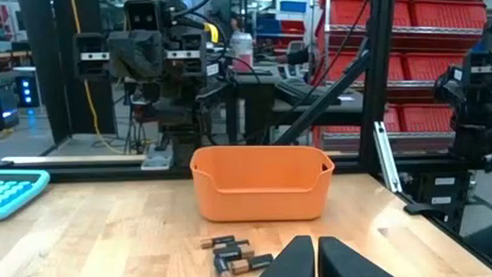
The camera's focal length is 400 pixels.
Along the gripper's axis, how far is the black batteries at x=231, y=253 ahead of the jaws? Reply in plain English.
The remaining forward travel before the fingers are even with the black batteries at x=231, y=253 is 31.0 cm.
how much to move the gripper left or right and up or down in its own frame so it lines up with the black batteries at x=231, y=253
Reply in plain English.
The in-plane displacement from the gripper axis to the black batteries at x=231, y=253 amounts to 7.3 cm left and 17.7 cm down.
